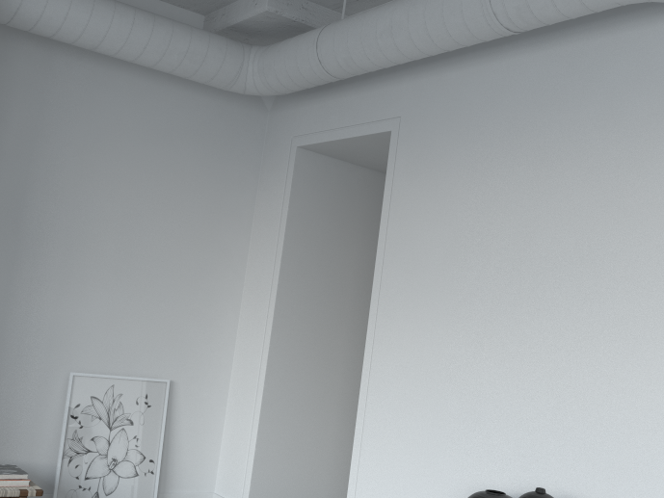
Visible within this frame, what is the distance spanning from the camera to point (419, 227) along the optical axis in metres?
4.35

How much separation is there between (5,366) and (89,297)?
1.98 feet

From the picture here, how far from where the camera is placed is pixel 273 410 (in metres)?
5.35

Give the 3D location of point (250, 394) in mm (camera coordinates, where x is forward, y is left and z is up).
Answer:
(5408, 515, -911)

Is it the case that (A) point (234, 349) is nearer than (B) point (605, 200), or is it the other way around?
(B) point (605, 200)

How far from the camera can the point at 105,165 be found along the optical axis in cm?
511

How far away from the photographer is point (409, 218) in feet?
14.5

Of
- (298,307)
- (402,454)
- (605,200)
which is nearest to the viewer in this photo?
(605,200)

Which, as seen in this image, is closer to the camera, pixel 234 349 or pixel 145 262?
pixel 145 262

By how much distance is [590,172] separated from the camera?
11.6 ft

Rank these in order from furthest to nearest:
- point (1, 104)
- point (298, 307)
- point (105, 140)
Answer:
point (298, 307) → point (105, 140) → point (1, 104)

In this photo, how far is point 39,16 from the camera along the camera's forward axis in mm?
4426

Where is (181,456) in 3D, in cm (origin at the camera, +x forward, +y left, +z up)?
(543, 95, -130)

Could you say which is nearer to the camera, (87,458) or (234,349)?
(87,458)

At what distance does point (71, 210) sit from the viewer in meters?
4.99

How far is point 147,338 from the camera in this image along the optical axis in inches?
208

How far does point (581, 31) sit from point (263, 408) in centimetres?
293

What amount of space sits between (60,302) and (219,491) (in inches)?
63.2

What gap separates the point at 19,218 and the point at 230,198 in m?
1.37

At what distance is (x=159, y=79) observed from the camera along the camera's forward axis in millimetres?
5306

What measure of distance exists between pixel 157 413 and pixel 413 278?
1.96 metres

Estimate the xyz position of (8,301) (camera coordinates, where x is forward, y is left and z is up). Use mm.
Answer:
(4786, 1820, -298)

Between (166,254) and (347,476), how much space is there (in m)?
1.88
